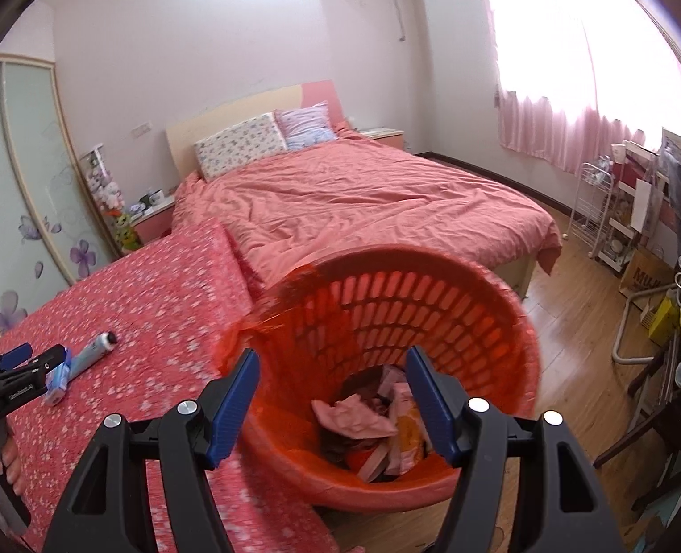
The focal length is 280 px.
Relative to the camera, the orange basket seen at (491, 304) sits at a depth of 24.8 centimeters.
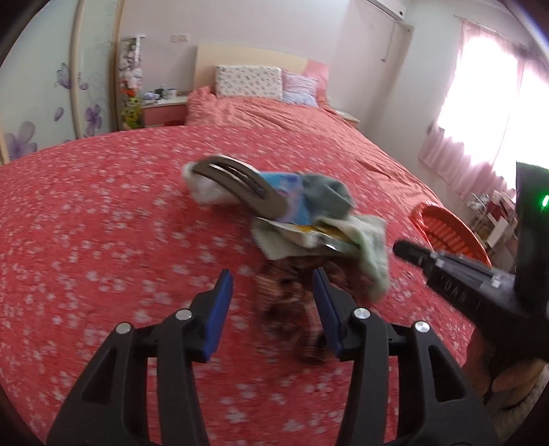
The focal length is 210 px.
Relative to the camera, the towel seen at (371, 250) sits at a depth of 16.4 centimeters.
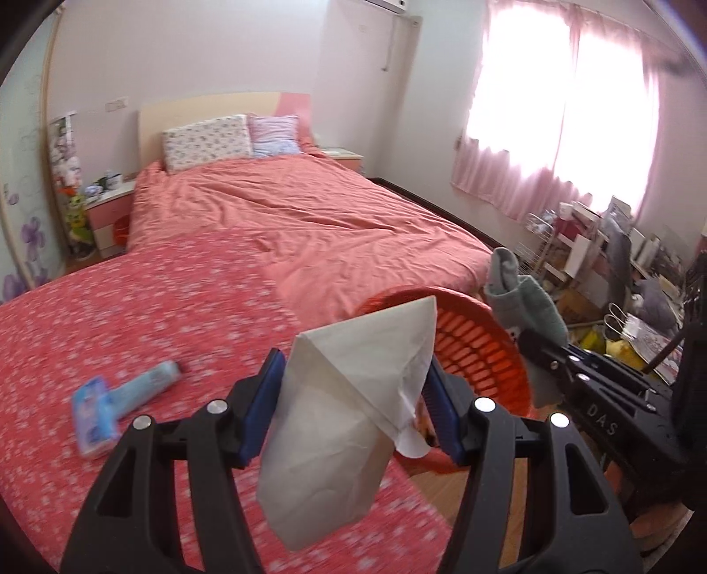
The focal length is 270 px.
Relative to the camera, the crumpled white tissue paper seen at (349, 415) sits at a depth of 8.1 centimeters.
